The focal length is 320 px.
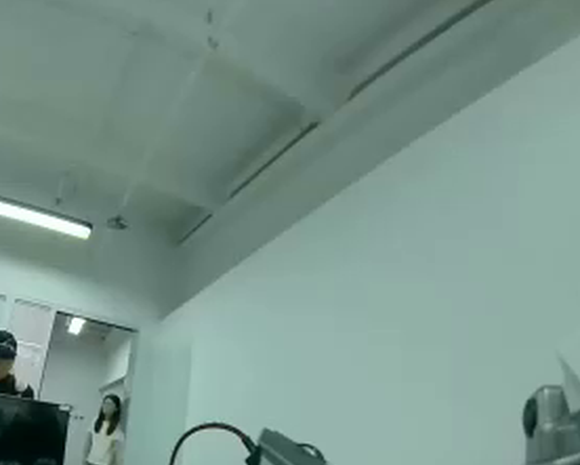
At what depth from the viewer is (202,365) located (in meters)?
2.359

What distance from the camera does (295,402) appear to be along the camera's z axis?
160.1 cm

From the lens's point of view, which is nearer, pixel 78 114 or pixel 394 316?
pixel 394 316

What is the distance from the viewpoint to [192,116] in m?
2.721

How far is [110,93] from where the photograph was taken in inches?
93.58

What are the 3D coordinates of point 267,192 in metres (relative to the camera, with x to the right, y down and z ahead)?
(-0.184, -0.348, 2.932)

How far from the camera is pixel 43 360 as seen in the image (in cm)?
225.6

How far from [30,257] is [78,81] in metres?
1.833

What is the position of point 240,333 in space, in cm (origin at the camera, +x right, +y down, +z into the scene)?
(-32.9, 71.0, 220.7)

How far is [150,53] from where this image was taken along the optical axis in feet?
7.300

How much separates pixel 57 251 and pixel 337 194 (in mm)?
2817

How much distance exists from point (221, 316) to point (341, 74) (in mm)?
2100

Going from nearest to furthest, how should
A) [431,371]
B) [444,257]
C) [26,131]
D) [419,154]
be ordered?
[431,371]
[444,257]
[419,154]
[26,131]

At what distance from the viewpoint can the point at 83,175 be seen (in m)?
2.900

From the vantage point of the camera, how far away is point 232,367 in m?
2.103

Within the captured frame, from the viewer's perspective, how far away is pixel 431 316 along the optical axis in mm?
1365

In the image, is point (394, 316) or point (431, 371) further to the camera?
point (394, 316)

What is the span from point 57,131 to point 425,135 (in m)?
2.807

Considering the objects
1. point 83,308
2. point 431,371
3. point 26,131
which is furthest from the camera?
point 83,308

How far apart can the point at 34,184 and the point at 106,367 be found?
7.349ft

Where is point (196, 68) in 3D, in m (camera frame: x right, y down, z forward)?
(-0.529, -1.102, 2.079)

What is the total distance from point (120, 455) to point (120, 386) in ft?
2.611

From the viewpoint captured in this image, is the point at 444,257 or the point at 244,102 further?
the point at 244,102
